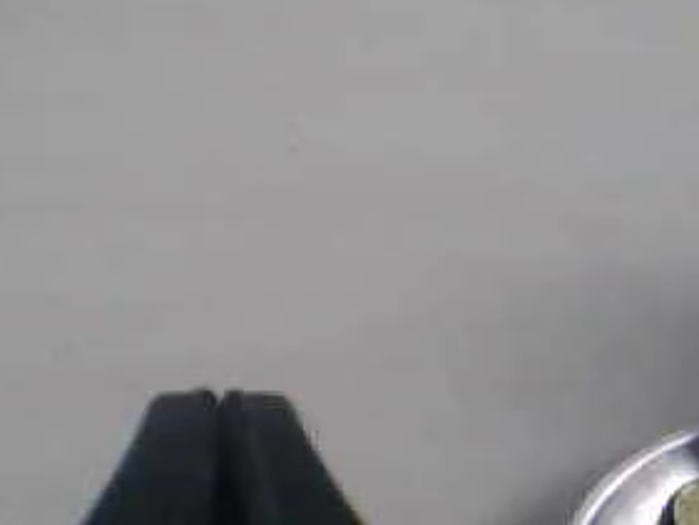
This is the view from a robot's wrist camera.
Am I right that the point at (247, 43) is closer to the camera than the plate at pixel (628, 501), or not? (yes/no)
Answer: no
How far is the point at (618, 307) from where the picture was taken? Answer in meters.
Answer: Approximately 0.422 meters.
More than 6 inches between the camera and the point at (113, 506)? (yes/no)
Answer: no
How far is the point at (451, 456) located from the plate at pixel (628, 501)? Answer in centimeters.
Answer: Just about 4.9 centimeters.
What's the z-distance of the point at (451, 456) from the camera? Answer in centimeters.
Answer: The point at (451, 456) sits about 36.3 centimeters away.
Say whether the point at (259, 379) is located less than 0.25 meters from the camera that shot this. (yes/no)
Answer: no
